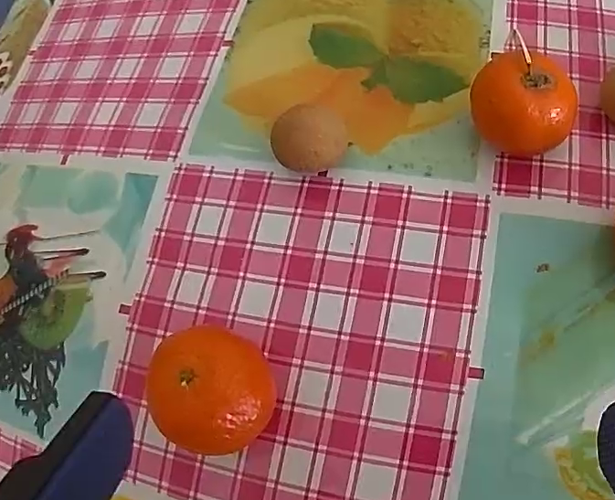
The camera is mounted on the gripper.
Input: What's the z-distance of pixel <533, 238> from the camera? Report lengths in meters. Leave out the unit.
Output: 0.18
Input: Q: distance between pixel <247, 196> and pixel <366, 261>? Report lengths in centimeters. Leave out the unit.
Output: 5
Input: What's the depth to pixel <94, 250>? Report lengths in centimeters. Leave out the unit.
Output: 22
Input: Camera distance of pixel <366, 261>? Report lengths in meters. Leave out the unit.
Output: 0.19
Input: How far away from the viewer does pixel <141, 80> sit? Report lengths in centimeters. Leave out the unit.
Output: 25
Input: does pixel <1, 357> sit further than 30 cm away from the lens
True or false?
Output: false
